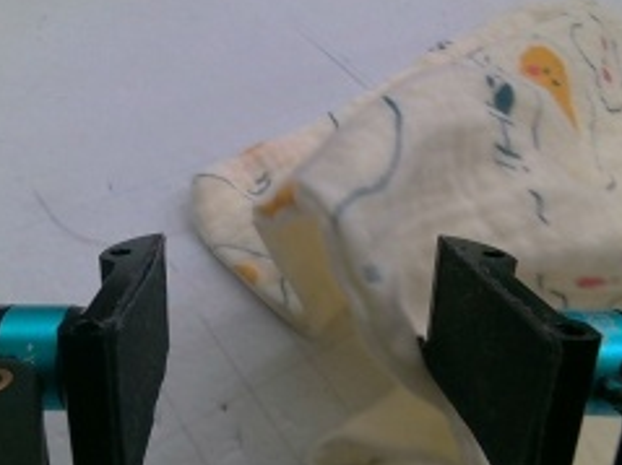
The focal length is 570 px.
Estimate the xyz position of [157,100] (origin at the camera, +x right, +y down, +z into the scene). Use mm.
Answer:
(-61, -53, 220)

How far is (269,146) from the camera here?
209 millimetres

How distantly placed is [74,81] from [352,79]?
119 mm

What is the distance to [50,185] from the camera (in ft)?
0.592

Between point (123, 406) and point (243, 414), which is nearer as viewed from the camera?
point (123, 406)

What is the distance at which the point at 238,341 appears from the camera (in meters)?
0.157

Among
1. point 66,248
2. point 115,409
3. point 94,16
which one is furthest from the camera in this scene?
point 94,16

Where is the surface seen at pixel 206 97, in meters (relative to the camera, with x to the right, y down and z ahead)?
(-0.043, -0.055, 0.228)

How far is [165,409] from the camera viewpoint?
0.458 feet

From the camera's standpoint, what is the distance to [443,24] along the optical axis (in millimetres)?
307

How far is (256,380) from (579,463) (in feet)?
0.288

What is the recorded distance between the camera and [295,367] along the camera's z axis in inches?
6.14

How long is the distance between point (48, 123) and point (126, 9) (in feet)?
0.294

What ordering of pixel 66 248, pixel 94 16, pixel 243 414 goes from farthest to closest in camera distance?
pixel 94 16 → pixel 66 248 → pixel 243 414

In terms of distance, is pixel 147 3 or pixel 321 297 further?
pixel 147 3

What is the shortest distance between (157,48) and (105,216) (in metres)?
0.102

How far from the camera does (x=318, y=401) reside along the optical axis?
0.151m

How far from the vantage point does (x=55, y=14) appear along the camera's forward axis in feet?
0.810

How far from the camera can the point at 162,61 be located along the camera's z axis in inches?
9.39

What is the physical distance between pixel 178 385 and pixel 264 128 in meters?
0.113

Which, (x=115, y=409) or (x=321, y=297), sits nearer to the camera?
(x=115, y=409)

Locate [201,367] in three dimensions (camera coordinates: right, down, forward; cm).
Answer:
(-3.0, 3.7, 15.0)

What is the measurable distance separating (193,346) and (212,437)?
0.026m
